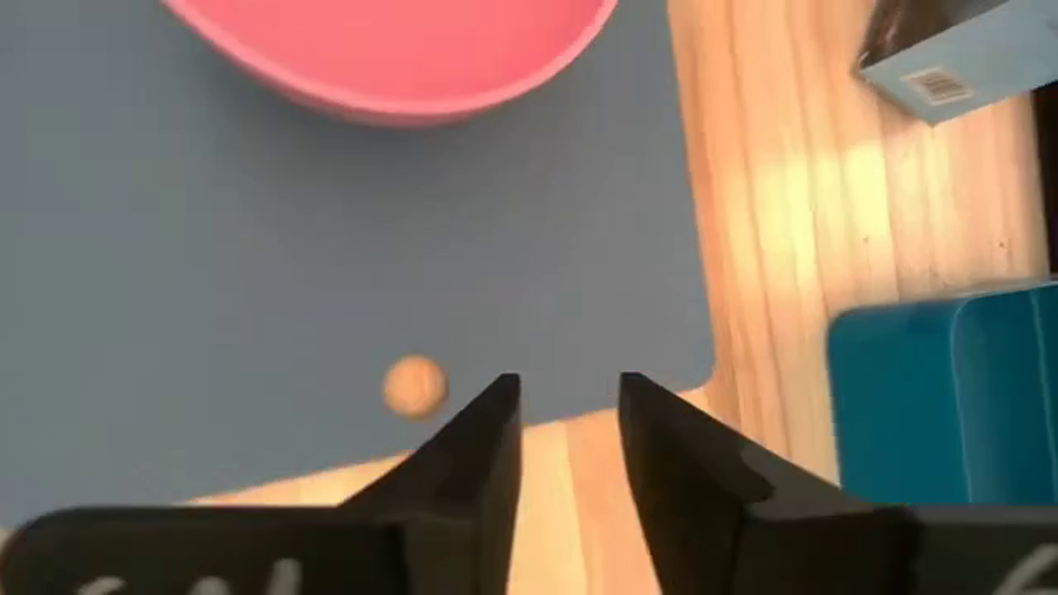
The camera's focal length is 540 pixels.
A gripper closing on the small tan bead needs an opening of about 1.0 inches.
